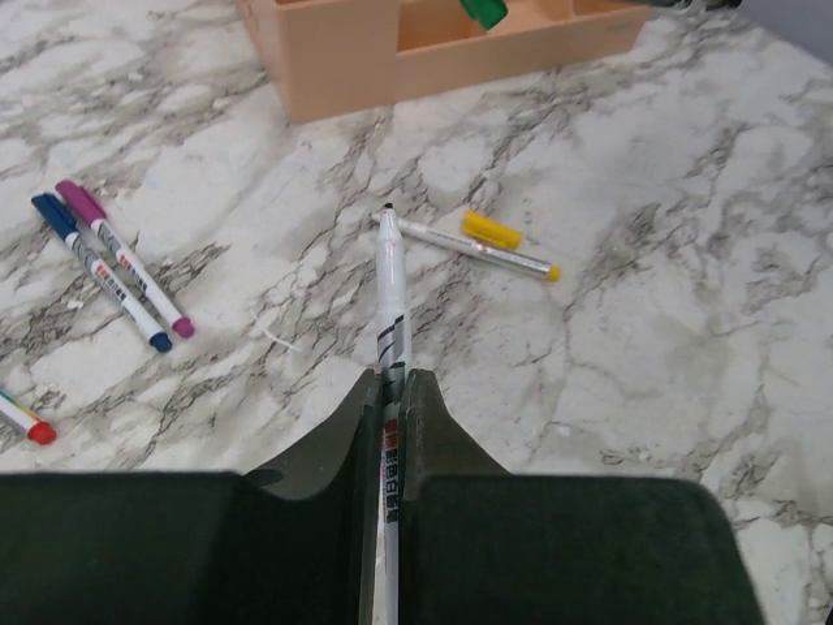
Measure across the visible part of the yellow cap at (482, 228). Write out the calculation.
True span ~ 4.0 cm
Endpoints: (463, 220), (519, 245)
Apparent span = sqrt((519 - 463)**2 + (245 - 220)**2) = 61 px
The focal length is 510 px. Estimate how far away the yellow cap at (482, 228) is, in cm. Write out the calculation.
Depth = focal length * true span / apparent span = 510 * 4.0 / 61 = 33.4 cm
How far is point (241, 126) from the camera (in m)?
0.374
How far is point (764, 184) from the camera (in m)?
0.399
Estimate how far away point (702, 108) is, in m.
0.437
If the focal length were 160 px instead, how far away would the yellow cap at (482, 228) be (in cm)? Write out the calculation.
Depth = focal length * true span / apparent span = 160 * 4.0 / 61 = 10.5 cm
